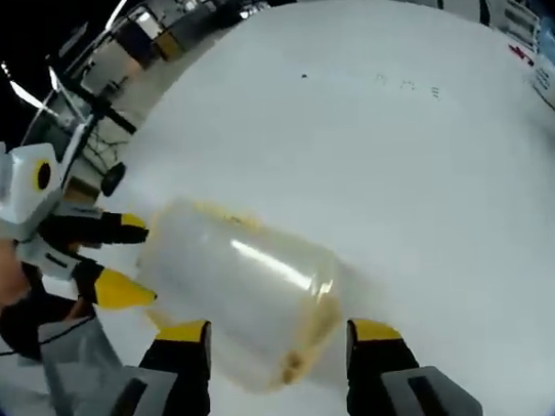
Straight-line distance, the surface at x=151, y=274 to the surface at x=326, y=335? Use millimeters. -> 257 mm
Straight-line distance, the surface at x=251, y=112 to the surface at x=114, y=84? Use millimeters. -> 6177 mm
Straight-line distance, the surface at x=295, y=358 to the surface at x=436, y=101? Use millimeters. -> 347 mm
From the camera's point of view, which is nearer: the surface at x=326, y=335 or the surface at x=137, y=284? -> the surface at x=137, y=284
Which one's further back, the surface at x=151, y=274 or the surface at x=114, y=84? -> the surface at x=114, y=84
Depth reading at the surface at x=436, y=101? Use millimeters. -> 207 mm
